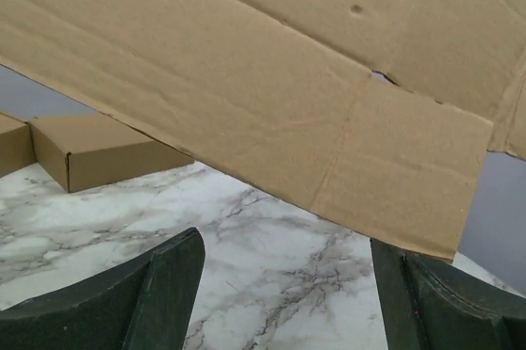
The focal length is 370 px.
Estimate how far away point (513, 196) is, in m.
0.559
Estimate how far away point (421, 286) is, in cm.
8.9
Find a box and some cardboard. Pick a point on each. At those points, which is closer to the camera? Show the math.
Box: at (17, 155), depth ≈ 42.0 cm
Cardboard: at (273, 120), depth ≈ 10.1 cm
Depths: 10.1 < 42.0
Answer: cardboard
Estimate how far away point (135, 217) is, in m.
0.422
